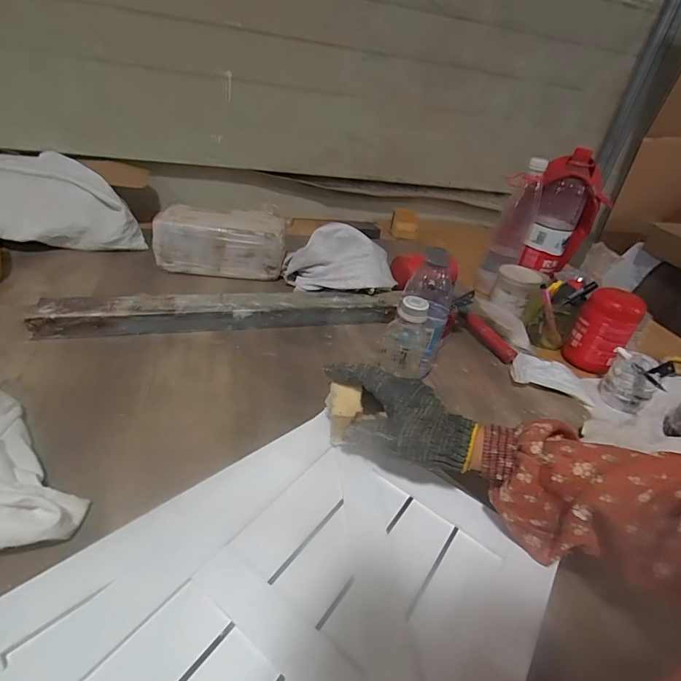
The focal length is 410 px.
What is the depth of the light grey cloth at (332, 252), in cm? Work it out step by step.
Edges: (282, 273), (391, 273)
True size ≈ 20.3 cm
Size in pixels = 391 - 282 = 109 px
Depth = focal length * true size / size in pixels = 410 * 20.3 / 109 = 76.4 cm
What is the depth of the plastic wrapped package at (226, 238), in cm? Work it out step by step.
Edges: (151, 236), (285, 248)
True size ≈ 25.8 cm
Size in pixels = sqrt((285 - 151)^2 + (248 - 236)^2) = 135 px
Depth = focal length * true size / size in pixels = 410 * 25.8 / 135 = 78.4 cm
